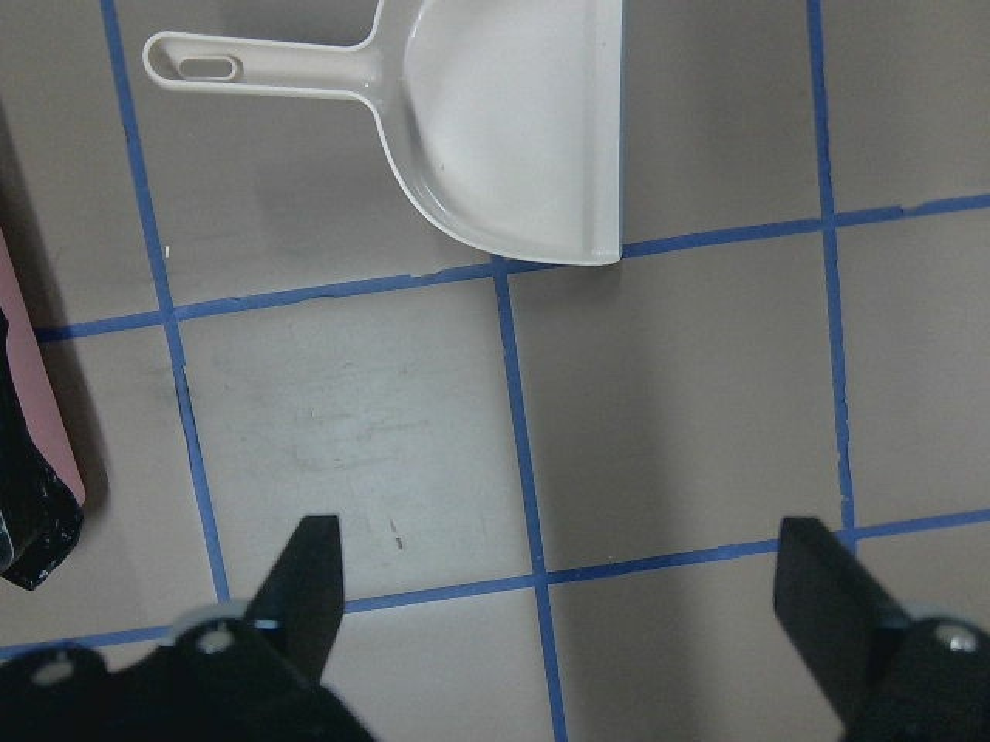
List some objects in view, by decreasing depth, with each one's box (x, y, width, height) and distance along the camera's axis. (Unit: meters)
- white plastic dustpan: [144, 0, 479, 264]; 0.496 m
- pink and black object: [0, 233, 85, 358]; 0.442 m

